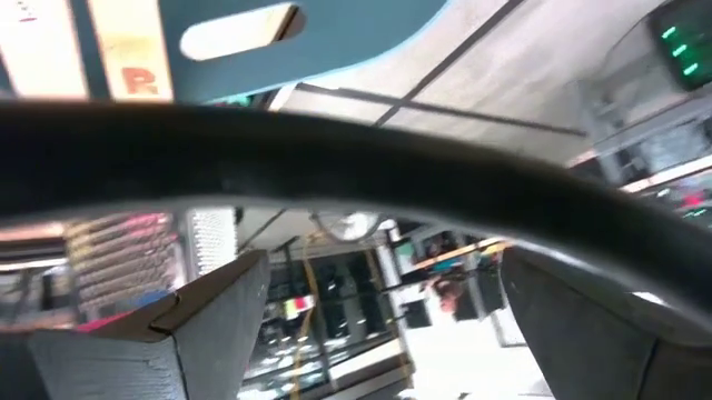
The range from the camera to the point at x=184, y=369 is 6 cm.
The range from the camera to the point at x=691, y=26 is 200 cm.
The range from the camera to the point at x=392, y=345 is 501 cm.
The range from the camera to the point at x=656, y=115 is 249 cm.
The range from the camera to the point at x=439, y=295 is 420 cm.
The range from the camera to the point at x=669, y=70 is 211 cm.
